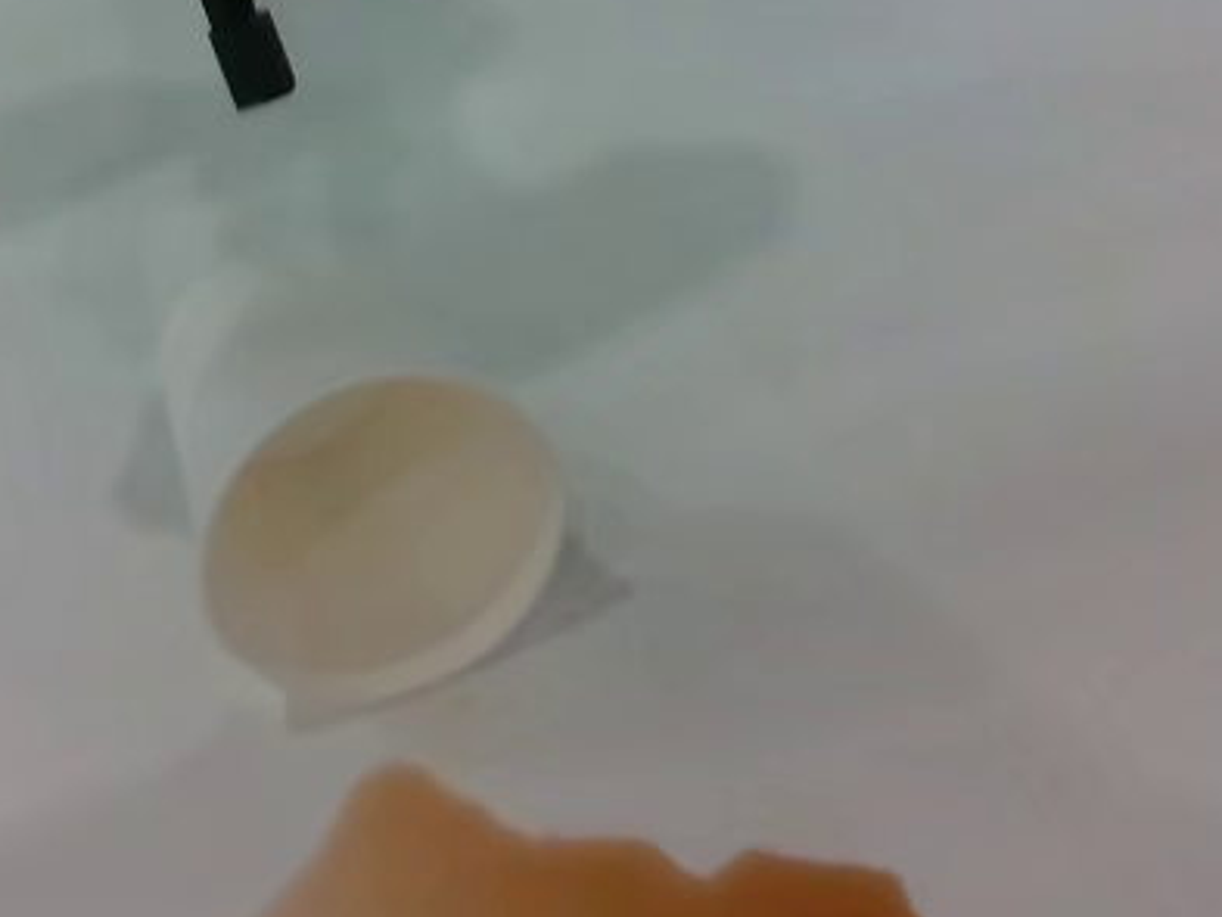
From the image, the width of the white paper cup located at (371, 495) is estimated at 0.083 m.
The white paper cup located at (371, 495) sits 0.423 m from the camera.
